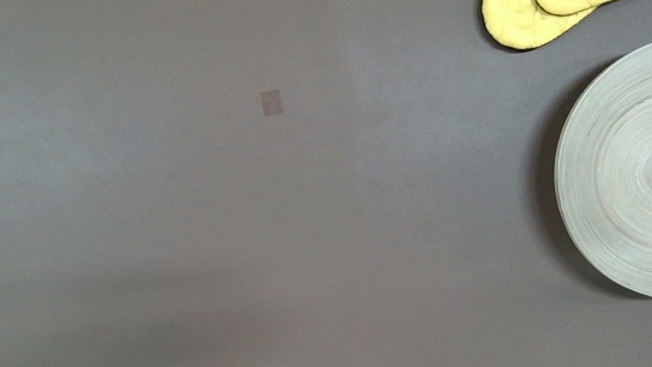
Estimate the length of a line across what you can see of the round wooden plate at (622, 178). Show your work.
True size: about 24.3 cm
Edge pixels: (611, 65), (611, 280)
Apparent size = 280 - 65 = 215 px
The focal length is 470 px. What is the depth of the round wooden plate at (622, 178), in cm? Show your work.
Depth = focal length * true size / apparent size = 470 * 24.3 / 215 = 53.1 cm
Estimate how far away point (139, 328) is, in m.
0.60
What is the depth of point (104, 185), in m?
0.59
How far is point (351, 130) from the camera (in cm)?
57.0
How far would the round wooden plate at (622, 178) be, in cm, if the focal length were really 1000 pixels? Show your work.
Depth = focal length * true size / apparent size = 1000 * 24.3 / 215 = 113.0 cm
